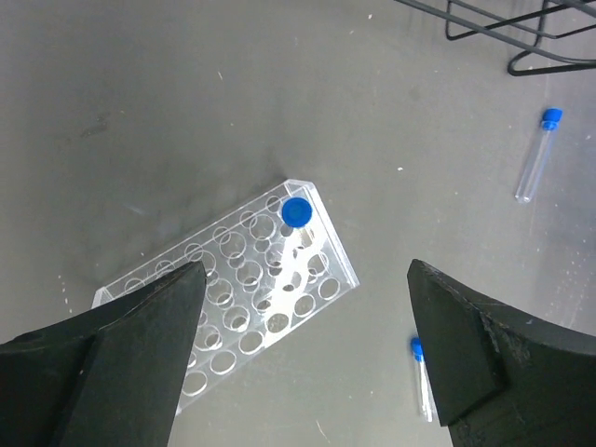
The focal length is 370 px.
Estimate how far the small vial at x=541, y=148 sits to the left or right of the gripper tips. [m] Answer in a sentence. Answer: The lateral move that lines the hand up with the small vial at x=541, y=148 is 0.220 metres to the right.
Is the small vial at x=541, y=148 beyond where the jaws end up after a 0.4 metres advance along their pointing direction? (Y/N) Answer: N
